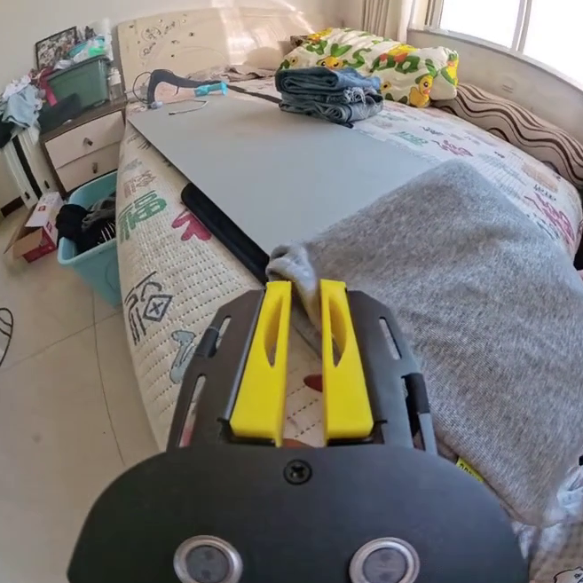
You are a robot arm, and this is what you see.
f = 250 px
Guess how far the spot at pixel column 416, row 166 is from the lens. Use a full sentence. The z-distance from the camera to the spot at pixel column 416, row 166 is 45.9 cm.
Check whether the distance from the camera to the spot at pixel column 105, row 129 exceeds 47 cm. yes
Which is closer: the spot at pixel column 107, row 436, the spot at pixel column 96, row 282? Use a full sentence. Depth-wise, of the spot at pixel column 107, row 436 and the spot at pixel column 96, row 282, the nearer is the spot at pixel column 107, row 436.
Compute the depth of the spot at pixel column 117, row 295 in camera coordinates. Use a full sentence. The z-distance from the camera to the spot at pixel column 117, row 295 is 82.2 cm.
